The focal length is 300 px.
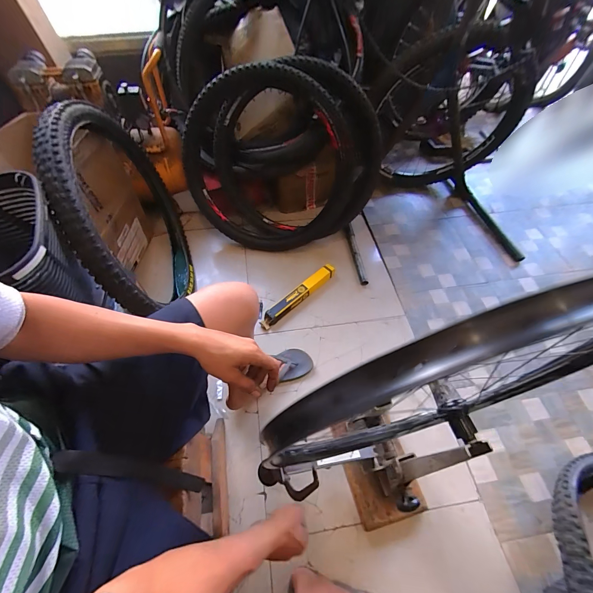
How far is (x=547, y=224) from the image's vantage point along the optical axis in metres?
1.557

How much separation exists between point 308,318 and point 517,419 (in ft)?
2.479

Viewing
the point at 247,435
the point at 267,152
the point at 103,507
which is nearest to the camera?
the point at 103,507

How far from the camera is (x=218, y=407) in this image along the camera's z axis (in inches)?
37.46

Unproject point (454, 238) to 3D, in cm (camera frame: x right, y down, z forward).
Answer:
(74.2, -27.1, 139.9)

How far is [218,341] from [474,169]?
1769 millimetres

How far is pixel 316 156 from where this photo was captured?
1.244 metres

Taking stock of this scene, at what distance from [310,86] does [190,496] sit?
116.1 cm

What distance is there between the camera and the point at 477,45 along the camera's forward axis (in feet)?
3.680

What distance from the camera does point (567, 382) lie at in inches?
40.32

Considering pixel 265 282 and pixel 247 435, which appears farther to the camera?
pixel 265 282

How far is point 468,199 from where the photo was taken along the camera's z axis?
1.543 metres

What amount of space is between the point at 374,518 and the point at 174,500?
0.565 m

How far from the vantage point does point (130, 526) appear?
0.376 metres

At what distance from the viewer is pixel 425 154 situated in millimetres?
1714

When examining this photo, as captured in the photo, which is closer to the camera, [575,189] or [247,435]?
[247,435]

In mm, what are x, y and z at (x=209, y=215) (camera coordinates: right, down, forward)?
(-373, -346, 1276)

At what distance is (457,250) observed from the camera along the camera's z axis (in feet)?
4.439

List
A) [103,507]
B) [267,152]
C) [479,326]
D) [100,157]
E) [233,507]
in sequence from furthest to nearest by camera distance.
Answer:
[267,152], [100,157], [233,507], [103,507], [479,326]

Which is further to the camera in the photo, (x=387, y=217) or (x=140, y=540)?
(x=387, y=217)

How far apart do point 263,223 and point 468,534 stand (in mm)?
1258

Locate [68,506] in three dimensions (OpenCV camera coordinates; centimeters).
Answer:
(-25.7, 23.8, 33.7)

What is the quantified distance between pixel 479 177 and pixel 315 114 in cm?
103.2
